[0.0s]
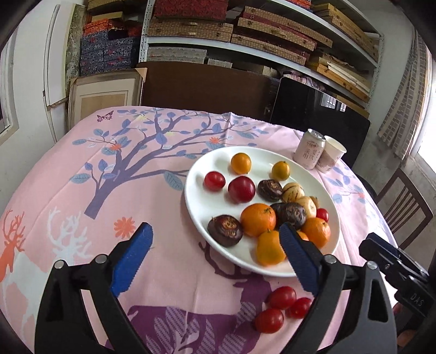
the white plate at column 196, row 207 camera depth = 20.3 cm
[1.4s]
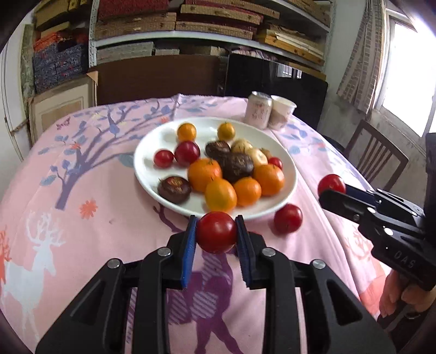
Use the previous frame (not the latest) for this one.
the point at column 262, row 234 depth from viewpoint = 17.4 cm
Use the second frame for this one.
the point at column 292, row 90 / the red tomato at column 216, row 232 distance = 133.6 cm
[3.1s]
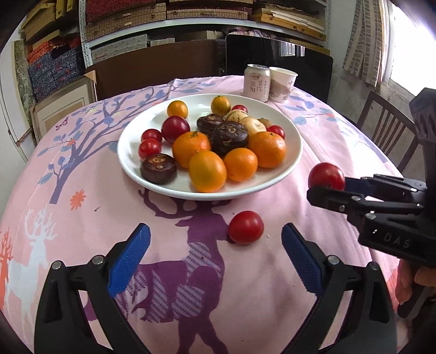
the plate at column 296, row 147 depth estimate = 19.4 cm
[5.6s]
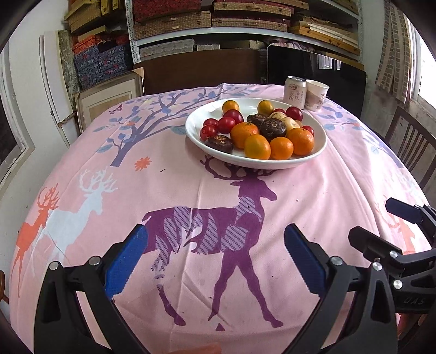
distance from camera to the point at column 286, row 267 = 13.8 cm
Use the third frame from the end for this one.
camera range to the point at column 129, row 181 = 22.8 cm
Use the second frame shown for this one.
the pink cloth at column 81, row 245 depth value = 14.2 cm
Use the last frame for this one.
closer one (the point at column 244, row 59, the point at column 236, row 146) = the point at column 236, row 146
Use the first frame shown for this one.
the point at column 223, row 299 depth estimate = 14.5 cm
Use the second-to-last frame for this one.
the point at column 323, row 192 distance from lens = 12.0 cm
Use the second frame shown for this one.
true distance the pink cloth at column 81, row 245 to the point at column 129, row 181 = 12.0 cm
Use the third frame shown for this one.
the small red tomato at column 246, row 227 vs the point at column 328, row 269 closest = the point at column 328, row 269
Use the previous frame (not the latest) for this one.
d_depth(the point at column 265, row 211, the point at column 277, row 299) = 6.0 cm
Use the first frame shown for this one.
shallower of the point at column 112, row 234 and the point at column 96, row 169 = the point at column 112, row 234
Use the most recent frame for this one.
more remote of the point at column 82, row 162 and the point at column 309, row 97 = the point at column 309, row 97
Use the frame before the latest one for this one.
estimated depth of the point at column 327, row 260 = 6.4 cm
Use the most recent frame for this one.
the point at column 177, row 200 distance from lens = 20.4 cm
